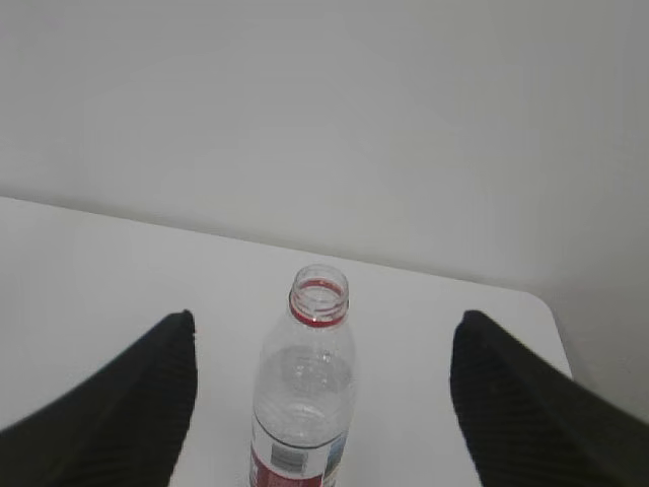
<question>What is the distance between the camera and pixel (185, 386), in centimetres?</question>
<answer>Close to 10.9 centimetres.</answer>
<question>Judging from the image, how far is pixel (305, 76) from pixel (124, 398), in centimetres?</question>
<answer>Approximately 45.3 centimetres.</answer>
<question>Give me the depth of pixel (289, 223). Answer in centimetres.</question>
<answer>Its depth is about 61.2 centimetres.</answer>
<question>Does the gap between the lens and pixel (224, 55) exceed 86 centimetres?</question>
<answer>no</answer>
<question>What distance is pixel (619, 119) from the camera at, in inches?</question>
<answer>19.0 inches.</answer>
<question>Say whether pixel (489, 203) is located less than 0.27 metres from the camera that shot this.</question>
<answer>no</answer>
